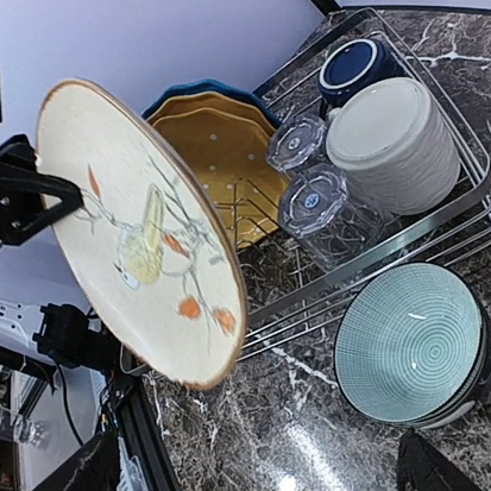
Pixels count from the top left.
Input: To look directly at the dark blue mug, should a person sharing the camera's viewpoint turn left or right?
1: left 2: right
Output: 2: right
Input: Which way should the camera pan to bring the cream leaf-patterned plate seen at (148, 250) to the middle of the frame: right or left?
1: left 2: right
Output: 1: left
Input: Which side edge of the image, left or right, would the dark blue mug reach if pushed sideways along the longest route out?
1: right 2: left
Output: 2: left
